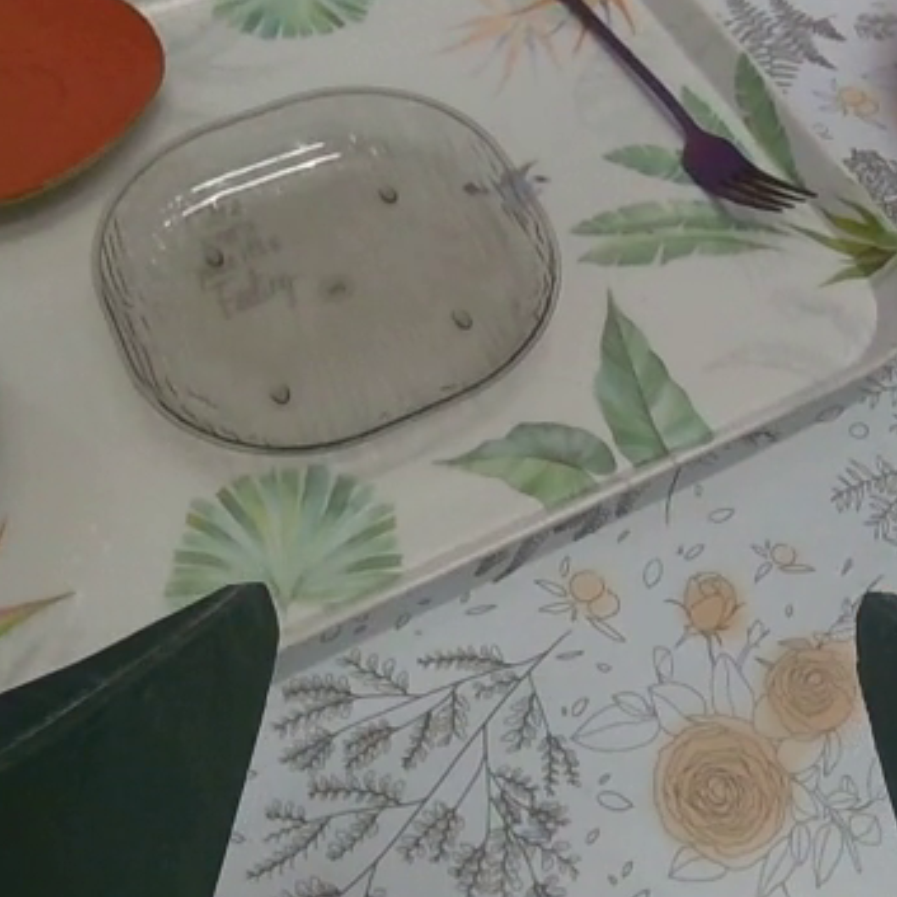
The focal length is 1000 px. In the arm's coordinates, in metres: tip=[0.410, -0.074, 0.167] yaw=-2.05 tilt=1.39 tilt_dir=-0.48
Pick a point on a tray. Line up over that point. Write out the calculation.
Tray: at (707, 323)
Spot straight below the gripper: (546, 815)
Gap right in the image ≈ 0.053 m
Gap up in the image ≈ 0.166 m
Image right, in the arm's axes = (cos(yaw), sin(yaw)) = (cos(-2.05), sin(-2.05)) = (-0.461, -0.887)
Image up, in the arm's axes = (-sin(yaw), cos(yaw)) = (0.887, -0.461)
Move = gap right × image right + gap up × image up = 0.053 × (-0.461, -0.887) + 0.166 × (0.887, -0.461) = (0.123, -0.124) m
New position = tip + move = (0.410, -0.074) + (0.123, -0.124) = (0.533, -0.198) m
Distance to move = √(0.123² + (-0.124)²) = 0.175 m
Already lined up (within 0.02 m)? 0.175 ≥ 0.02, so no
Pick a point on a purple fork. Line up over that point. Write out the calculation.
Purple fork: at (712, 158)
Spot straight below the gripper: (546, 815)
Gap right in the image ≈ 0.059 m
Gap up in the image ≈ 0.242 m
Image right, in the arm's axes = (cos(yaw), sin(yaw)) = (cos(-2.05), sin(-2.05)) = (-0.461, -0.887)
Image up, in the arm's axes = (-sin(yaw), cos(yaw)) = (0.887, -0.461)
Move = gap right × image right + gap up × image up = 0.059 × (-0.461, -0.887) + 0.242 × (0.887, -0.461) = (0.187, -0.164) m
New position = tip + move = (0.410, -0.074) + (0.187, -0.164) = (0.597, -0.238) m
Distance to move = √(0.187² + (-0.164)²) = 0.249 m
Already lined up (within 0.02 m)? 0.249 ≥ 0.02, so no
